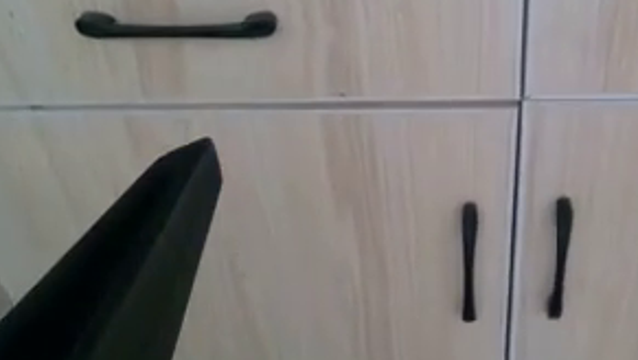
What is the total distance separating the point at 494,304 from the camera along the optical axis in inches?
24.07

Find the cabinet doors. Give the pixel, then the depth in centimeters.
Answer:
(511,321), 62.7 centimeters

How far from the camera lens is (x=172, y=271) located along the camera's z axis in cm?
10.6

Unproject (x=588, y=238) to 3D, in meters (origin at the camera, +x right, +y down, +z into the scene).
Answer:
(0.218, 0.048, 0.559)

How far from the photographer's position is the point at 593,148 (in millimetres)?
504

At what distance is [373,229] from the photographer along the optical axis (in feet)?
1.90

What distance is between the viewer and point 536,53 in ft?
1.51

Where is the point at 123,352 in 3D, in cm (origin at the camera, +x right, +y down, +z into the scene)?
(-2.2, 2.0, 8.9)

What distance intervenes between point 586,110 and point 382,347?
0.30 meters

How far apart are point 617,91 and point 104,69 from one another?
34.9 centimetres

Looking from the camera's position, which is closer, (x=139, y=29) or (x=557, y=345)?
(x=139, y=29)

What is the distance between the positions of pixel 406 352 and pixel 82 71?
1.196ft

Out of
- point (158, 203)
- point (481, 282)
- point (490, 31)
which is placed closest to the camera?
point (158, 203)

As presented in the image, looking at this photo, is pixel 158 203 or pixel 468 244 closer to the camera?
pixel 158 203

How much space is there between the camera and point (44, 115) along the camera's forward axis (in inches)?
21.89

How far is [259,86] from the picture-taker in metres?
0.51

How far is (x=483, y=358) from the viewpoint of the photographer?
2.175 feet

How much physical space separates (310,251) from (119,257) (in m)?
0.51
